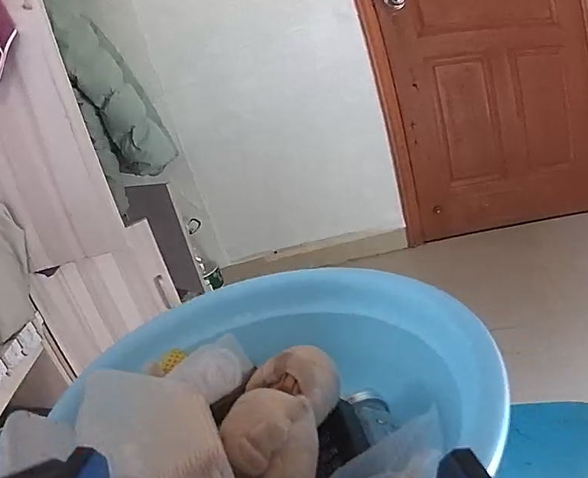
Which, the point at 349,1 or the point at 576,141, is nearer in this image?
the point at 349,1

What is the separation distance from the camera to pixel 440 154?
1566mm

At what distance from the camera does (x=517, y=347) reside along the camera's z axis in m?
1.09

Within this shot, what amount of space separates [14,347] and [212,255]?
91.2 centimetres

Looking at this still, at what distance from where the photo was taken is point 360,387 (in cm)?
30.4

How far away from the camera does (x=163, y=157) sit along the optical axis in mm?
1275

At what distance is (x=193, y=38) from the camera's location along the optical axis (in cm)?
142.0

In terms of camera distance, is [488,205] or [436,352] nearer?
[436,352]

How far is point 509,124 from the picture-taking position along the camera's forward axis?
150.5cm

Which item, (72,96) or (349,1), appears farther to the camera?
(349,1)

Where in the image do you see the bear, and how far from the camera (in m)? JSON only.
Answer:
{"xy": [278, 427], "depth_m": 0.185}

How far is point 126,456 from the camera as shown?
16.4 cm

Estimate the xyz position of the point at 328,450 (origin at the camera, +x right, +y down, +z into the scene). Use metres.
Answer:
(0.019, 0.108, 0.222)

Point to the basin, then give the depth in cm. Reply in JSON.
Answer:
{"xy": [431, 327], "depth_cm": 25.3}

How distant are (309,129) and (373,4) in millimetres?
483

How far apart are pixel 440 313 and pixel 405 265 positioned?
4.508 ft

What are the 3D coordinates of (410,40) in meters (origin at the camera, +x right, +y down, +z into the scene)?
(0.381, -0.660, 1.415)

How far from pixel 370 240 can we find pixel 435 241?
0.25 m

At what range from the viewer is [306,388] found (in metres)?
0.22
